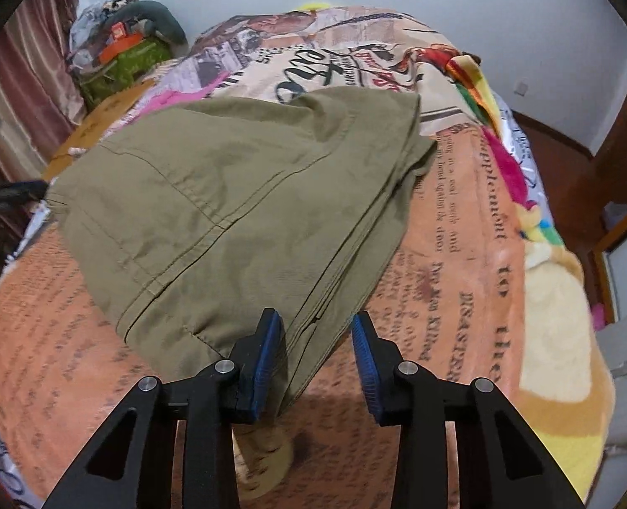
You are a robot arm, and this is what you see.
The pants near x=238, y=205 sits 0.150 m from the camera.
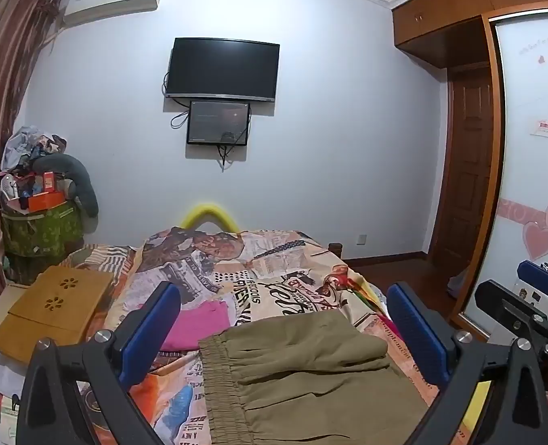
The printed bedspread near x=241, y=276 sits 0.849 m from the camera.
